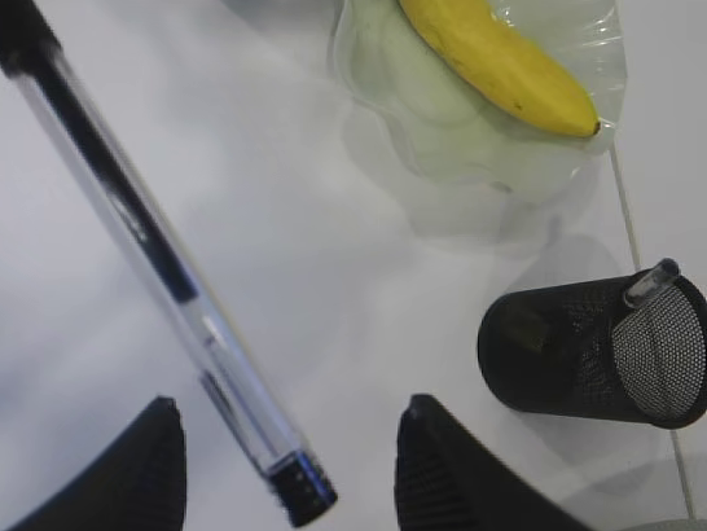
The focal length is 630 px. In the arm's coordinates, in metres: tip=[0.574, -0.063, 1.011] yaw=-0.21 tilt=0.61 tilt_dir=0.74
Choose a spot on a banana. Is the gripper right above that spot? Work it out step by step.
Banana: pixel (501, 62)
Going straight down, the gripper lands at: (116, 354)
Offset right in the image ≈ 0.231 m
Offset up in the image ≈ 0.179 m
Image right, in the arm's axes = (cos(yaw), sin(yaw)) = (cos(-0.21), sin(-0.21)) = (0.978, -0.208)
Image up, in the arm's axes = (-sin(yaw), cos(yaw)) = (0.208, 0.978)
Move = offset right × image right + offset up × image up = 0.231 × (0.978, -0.208) + 0.179 × (0.208, 0.978) = (0.263, 0.127) m
Goal = tip + move = (0.574, -0.063) + (0.263, 0.127) = (0.837, 0.064) m
Length of the move = √(0.263² + 0.127²) = 0.292 m
Lined up (within 0.02 m)? 0.292 ≥ 0.02, so no
